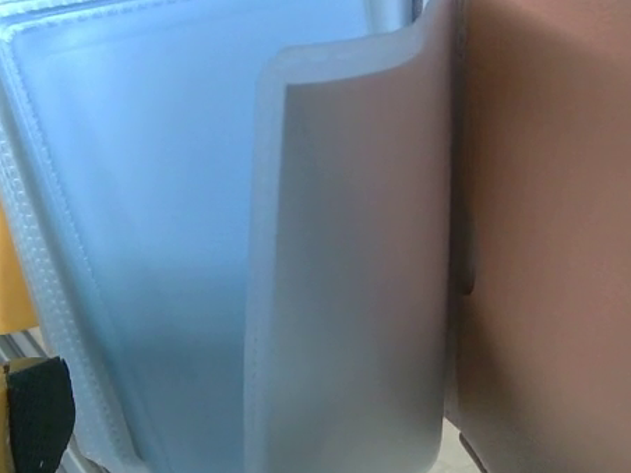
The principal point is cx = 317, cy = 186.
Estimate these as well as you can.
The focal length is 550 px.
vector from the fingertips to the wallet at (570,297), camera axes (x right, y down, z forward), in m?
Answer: (0.033, -0.019, -0.020)
